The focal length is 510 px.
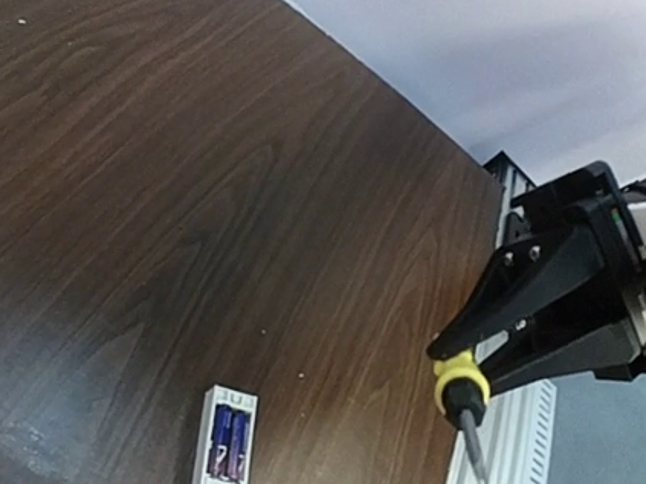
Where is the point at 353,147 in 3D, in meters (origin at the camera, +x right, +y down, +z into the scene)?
(0.032, -0.102, 0.547)

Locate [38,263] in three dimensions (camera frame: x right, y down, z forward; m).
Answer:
(-0.187, 0.011, 0.304)

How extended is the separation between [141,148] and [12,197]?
11.5cm

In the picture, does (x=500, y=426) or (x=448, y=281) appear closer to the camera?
(x=500, y=426)

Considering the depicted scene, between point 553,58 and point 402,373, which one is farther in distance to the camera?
point 553,58

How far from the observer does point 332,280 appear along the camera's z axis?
43.4cm

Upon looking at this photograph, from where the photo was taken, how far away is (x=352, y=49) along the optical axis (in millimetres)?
705

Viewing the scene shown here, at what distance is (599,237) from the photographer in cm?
18.9

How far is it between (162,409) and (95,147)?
0.21m

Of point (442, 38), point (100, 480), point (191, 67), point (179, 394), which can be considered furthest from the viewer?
point (442, 38)

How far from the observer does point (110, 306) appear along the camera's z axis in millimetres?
319

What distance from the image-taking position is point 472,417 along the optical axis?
0.15 m

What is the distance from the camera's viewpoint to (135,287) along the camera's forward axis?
0.34 m

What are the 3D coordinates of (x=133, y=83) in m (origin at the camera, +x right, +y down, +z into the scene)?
(-0.170, -0.143, 0.426)

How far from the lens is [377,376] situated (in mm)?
406

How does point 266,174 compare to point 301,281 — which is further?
point 266,174

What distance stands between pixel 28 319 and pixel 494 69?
62.4cm

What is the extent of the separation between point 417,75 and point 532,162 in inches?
8.56

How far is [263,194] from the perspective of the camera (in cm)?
44.2

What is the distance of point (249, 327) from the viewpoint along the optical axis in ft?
1.20

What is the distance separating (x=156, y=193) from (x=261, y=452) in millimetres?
207

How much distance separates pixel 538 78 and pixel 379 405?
0.50m

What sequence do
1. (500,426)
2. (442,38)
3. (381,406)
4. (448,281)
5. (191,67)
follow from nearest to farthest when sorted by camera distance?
(381,406) → (500,426) → (191,67) → (448,281) → (442,38)
